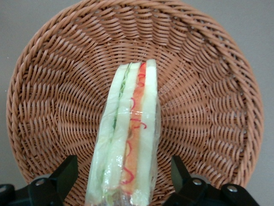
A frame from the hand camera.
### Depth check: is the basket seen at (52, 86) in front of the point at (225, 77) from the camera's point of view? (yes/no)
No.

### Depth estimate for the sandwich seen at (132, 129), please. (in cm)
Looking through the camera, the sandwich seen at (132, 129) is about 14.3 centimetres away.

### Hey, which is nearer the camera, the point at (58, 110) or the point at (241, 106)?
Weighing the point at (58, 110) against the point at (241, 106) for camera distance, the nearer is the point at (241, 106).

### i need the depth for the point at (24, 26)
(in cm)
The range from the camera to the point at (24, 26) is 24.0 centimetres.

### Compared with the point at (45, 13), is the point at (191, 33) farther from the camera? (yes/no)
No.

